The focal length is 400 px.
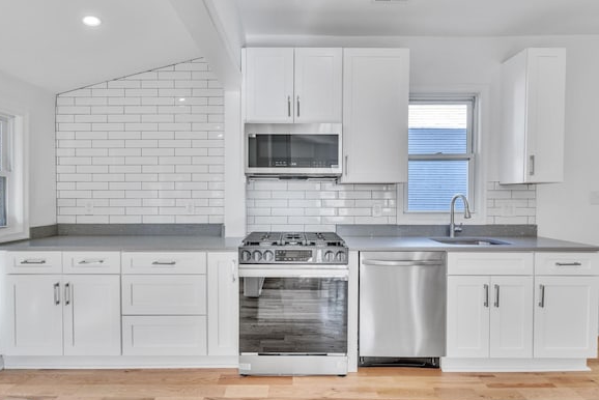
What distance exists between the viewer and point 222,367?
285 cm

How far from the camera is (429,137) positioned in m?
3.55

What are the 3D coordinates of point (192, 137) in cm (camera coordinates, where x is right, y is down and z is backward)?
(-94, -55, -345)

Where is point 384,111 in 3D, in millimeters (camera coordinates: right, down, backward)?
(671, -696, -3129)

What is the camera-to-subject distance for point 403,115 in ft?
10.3

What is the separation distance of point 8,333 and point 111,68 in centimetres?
212

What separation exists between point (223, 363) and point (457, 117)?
112 inches

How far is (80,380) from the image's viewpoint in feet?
8.63

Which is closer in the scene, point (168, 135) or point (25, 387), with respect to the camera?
point (25, 387)

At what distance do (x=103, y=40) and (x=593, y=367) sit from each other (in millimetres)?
4230

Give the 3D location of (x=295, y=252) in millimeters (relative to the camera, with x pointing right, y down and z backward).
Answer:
(-26, 363, -2737)

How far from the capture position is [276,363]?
2731 millimetres

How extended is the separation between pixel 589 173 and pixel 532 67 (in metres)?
1.15

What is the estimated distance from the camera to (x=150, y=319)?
2.77m

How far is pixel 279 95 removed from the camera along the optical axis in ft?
10.2

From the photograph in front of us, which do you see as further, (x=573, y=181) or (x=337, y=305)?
(x=573, y=181)

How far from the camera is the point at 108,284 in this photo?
276 centimetres

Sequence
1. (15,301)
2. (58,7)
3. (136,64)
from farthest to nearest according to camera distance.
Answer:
(136,64), (15,301), (58,7)

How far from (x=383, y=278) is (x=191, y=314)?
1387mm

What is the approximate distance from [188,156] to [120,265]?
3.67 feet

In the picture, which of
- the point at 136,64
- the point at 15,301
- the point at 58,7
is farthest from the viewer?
the point at 136,64

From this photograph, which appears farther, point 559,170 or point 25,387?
point 559,170

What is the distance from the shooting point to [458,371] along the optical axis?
2.83 meters
